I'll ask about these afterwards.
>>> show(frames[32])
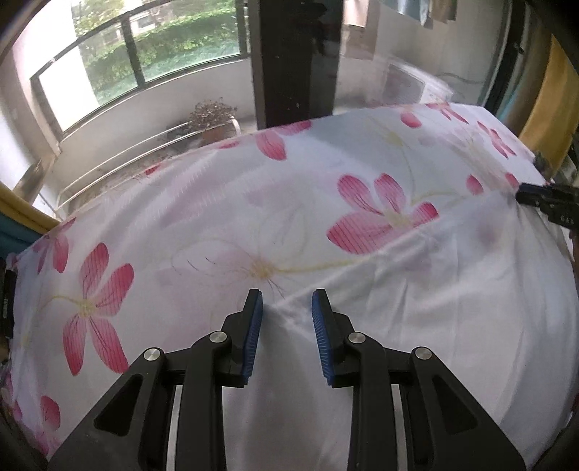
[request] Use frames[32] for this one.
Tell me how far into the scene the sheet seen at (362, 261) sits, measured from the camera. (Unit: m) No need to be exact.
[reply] 0.14 m
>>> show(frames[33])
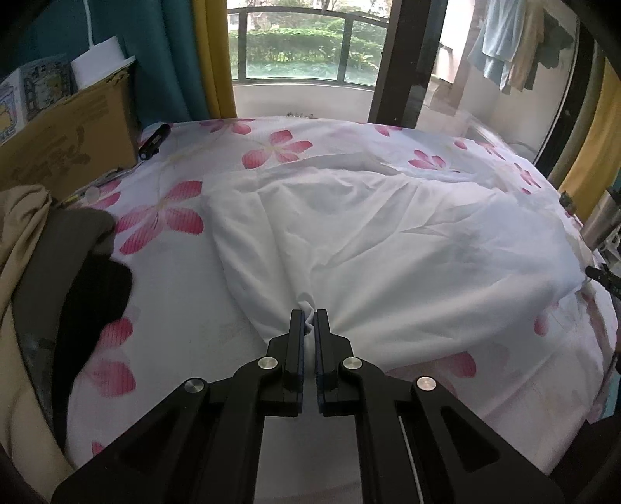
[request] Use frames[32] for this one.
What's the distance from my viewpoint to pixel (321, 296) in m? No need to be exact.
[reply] 0.11 m
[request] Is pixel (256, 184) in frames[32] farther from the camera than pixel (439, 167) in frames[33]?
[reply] No
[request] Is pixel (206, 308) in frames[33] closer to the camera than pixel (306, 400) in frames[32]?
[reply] No
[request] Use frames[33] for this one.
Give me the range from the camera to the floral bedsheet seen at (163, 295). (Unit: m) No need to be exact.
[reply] 0.15 m
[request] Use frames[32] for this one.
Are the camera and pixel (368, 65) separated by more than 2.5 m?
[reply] No
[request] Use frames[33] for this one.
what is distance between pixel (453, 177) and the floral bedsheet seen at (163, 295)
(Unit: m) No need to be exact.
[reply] 0.39 m
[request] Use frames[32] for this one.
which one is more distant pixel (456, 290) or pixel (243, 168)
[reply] Pixel (243, 168)
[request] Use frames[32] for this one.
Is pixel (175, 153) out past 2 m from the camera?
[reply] No
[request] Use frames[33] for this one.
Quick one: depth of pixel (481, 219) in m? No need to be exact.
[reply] 0.21 m
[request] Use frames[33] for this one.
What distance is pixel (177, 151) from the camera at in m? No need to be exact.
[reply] 0.27 m
